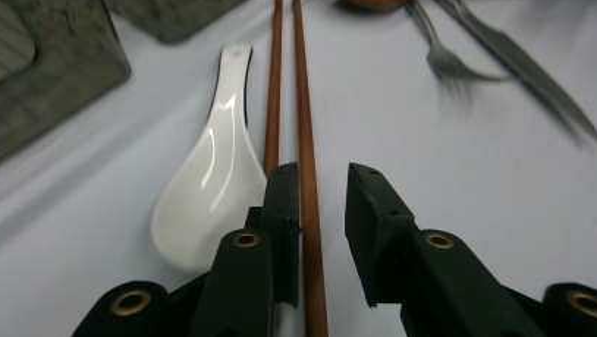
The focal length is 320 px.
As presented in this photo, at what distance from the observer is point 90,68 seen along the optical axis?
0.142 meters

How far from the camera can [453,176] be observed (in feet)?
0.516

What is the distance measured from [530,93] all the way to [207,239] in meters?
0.207

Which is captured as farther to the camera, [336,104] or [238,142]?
[336,104]

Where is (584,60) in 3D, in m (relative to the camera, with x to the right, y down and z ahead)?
(0.196, -0.074, 0.220)

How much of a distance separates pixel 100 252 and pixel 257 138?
81 millimetres

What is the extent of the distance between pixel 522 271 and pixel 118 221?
0.559ft

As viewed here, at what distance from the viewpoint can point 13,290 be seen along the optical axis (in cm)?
11.0

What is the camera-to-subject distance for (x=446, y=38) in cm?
21.5

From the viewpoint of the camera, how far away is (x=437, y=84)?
191 mm

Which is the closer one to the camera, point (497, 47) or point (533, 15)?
point (497, 47)

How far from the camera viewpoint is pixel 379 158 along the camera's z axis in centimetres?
15.8

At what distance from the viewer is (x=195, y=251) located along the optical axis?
4.03 inches

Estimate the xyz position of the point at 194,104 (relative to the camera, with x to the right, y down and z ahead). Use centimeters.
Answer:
(-5.3, -3.3, 16.2)

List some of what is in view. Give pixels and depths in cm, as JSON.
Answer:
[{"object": "fork", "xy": [446, 56], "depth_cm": 20.1}]

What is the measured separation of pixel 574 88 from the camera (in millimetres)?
203

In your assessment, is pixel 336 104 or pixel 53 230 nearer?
pixel 53 230

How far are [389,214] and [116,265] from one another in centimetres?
10.3
